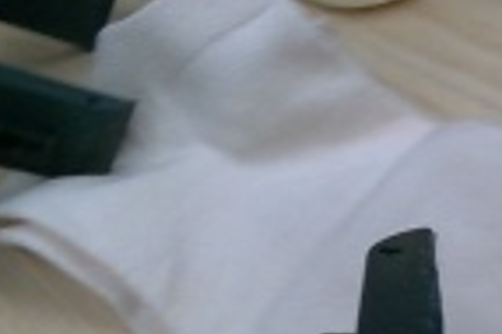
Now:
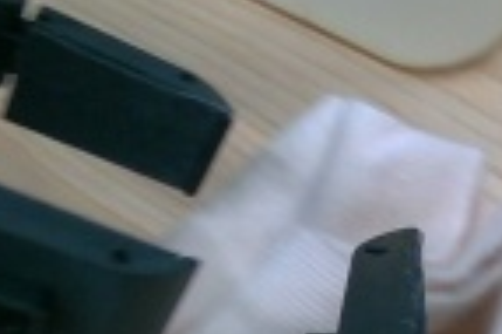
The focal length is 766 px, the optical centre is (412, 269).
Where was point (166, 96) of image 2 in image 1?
moved
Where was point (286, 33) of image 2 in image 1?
out of view
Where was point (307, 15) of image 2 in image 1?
out of view
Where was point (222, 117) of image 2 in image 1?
moved
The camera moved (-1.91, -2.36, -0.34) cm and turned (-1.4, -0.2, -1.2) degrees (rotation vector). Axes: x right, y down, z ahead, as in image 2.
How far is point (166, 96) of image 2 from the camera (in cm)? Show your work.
Same point in image 1: it moved, so can't triangulate
Estimated depth ≈ 15.5 cm
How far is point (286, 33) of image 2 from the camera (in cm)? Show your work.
Same point in image 1: out of view, so can't triangulate
Estimated depth ≈ 25.0 cm
